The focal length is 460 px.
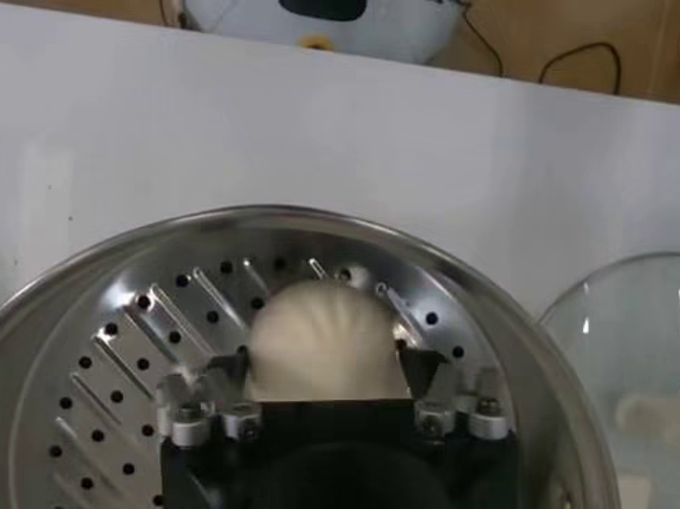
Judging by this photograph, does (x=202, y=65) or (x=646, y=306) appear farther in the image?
(x=646, y=306)

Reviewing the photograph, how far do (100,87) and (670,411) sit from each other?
1.736 feet

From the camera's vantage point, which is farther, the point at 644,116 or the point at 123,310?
the point at 644,116

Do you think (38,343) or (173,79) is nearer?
(38,343)

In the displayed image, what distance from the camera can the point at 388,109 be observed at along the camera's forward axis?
0.389 metres

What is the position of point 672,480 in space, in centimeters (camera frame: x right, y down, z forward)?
(31.2, 21.3, 43.9)

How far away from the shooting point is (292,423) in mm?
152

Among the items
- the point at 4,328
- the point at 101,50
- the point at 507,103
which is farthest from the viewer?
the point at 507,103

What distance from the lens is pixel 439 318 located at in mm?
256

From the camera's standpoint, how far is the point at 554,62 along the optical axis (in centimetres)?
116.4

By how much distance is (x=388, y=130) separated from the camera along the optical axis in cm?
39.1

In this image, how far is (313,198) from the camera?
1.275ft

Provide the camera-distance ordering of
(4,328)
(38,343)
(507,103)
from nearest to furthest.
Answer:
(4,328)
(38,343)
(507,103)

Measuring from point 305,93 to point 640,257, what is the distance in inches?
13.17

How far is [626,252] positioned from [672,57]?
1.090m

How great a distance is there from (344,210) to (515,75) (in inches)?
37.91

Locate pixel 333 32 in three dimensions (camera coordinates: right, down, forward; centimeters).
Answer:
(-1.3, -39.7, 82.0)

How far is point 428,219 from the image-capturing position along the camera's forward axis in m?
0.403

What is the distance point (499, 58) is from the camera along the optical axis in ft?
3.753

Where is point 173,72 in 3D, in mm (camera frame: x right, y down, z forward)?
(-136, -148, 365)

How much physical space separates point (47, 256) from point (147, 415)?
20.6 cm

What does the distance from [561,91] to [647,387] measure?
286mm

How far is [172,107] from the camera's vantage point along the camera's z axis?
0.368 metres
